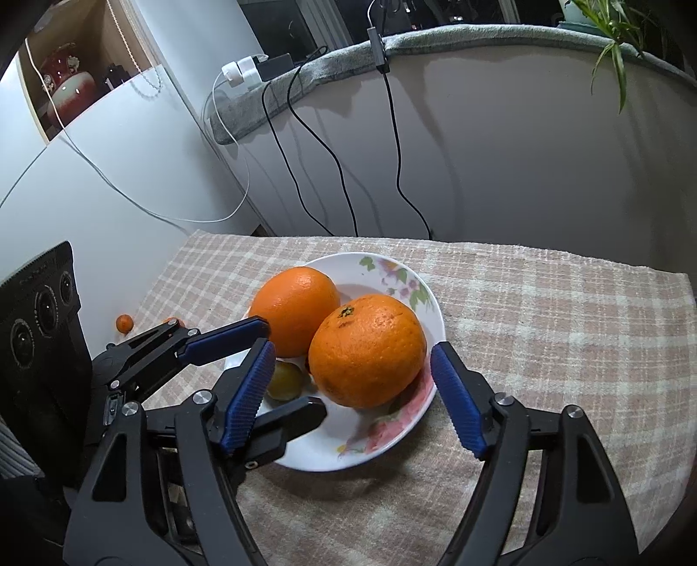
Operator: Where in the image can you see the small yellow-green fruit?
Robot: (285, 381)
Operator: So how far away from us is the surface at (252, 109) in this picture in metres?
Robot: 0.397
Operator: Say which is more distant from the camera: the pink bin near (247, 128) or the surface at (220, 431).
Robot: Can't see any pink bin
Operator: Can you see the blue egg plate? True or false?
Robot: False
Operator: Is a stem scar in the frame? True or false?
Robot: True
